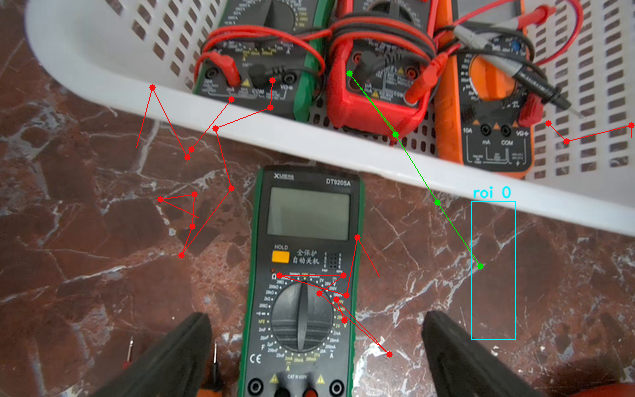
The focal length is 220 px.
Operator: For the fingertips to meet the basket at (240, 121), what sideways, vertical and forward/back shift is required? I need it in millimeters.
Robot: left: 32, up: 72, forward: 35
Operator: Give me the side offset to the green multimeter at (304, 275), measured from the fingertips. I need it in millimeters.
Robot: left: 9
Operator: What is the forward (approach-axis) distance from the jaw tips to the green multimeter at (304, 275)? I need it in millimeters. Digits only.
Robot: 58
